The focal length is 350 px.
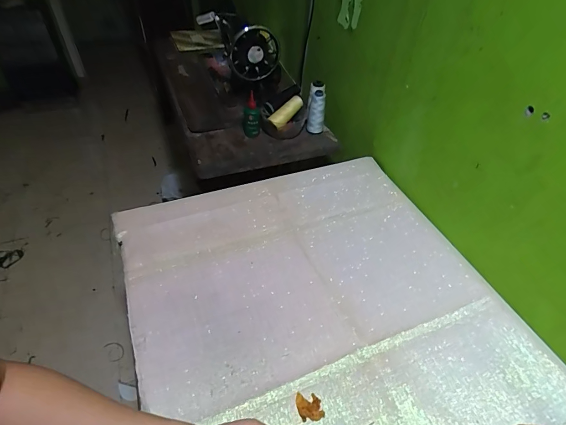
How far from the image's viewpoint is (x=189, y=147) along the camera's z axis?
87.3 centimetres

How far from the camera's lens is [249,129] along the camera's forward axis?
903 millimetres

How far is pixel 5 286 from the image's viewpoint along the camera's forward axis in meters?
1.373

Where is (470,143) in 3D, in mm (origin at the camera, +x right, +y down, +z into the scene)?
(319, -117, 588)

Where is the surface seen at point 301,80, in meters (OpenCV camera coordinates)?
(0.054, -0.387, 1.021)

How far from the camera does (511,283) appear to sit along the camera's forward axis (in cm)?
59.4

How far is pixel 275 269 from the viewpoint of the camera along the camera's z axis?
63.9 centimetres

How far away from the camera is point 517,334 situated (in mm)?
558

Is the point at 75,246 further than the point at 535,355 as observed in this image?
Yes

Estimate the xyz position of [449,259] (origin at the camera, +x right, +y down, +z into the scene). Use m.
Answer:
(0.319, 0.089, 0.664)

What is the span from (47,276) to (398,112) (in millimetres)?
1433

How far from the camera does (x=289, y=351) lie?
53.3 cm

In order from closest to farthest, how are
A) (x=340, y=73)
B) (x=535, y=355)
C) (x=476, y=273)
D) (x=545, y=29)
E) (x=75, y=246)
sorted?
(x=545, y=29), (x=535, y=355), (x=476, y=273), (x=340, y=73), (x=75, y=246)

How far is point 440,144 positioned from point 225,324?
1.678 ft

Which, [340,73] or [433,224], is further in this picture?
[340,73]

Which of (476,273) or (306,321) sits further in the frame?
(476,273)

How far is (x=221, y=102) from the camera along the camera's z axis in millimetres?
1019

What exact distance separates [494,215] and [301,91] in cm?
63.4

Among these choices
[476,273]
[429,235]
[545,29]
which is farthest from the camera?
[429,235]

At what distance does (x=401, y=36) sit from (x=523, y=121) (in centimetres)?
32.1

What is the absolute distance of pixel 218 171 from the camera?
0.843m

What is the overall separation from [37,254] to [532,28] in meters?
1.759

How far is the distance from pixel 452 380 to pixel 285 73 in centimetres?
81.8
